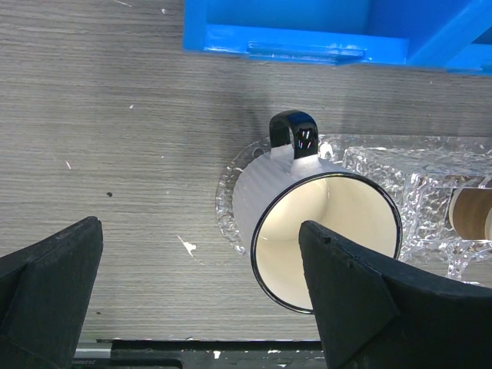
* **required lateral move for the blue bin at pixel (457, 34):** right
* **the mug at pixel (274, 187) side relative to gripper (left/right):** right
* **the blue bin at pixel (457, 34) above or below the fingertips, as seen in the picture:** above
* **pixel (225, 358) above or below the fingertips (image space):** below
